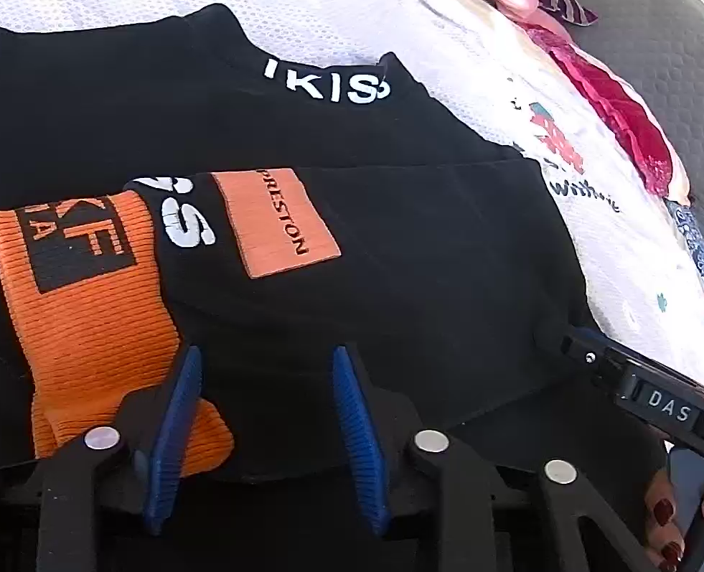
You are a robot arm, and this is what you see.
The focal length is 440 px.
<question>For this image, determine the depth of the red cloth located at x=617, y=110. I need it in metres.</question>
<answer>0.921 m</answer>
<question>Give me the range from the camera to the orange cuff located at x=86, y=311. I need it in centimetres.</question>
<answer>10.4 cm</answer>
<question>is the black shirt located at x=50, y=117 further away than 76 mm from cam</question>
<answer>yes</answer>
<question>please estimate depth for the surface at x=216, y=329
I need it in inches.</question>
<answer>5.1 in</answer>
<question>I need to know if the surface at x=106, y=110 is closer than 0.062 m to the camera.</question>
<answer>no</answer>
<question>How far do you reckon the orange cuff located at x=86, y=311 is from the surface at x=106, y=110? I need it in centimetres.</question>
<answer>8.7 cm</answer>
